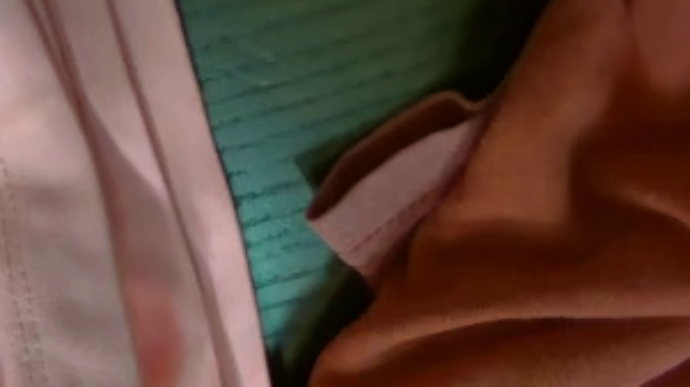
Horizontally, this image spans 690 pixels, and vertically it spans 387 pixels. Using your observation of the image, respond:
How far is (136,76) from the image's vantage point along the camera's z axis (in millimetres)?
124

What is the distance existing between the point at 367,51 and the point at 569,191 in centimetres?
4.1

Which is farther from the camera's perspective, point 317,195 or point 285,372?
point 285,372

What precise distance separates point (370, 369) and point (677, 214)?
6.0cm

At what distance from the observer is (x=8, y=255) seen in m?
0.125

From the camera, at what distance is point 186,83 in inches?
4.97

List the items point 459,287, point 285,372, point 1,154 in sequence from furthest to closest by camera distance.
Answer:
point 285,372 → point 459,287 → point 1,154

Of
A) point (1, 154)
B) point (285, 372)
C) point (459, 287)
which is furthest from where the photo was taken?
point (285, 372)

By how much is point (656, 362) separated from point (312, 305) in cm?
6.4

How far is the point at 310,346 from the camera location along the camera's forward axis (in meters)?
0.165

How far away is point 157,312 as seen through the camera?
0.470 feet

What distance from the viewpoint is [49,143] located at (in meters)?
0.120

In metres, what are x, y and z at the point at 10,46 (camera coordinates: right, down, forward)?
(-0.053, -0.023, 0.112)

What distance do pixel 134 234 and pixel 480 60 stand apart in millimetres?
70

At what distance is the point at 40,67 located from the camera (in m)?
0.114

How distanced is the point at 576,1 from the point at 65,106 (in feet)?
0.271

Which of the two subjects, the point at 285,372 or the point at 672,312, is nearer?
the point at 672,312

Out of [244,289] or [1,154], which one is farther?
[244,289]

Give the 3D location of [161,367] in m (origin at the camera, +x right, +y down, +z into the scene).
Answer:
(-0.038, 0.036, 0.148)

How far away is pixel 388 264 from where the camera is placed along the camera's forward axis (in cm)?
15.1

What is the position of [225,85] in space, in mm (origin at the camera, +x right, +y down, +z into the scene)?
(-21, -19, 129)

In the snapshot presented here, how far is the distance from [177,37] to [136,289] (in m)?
0.050

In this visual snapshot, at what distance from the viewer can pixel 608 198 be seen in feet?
0.440
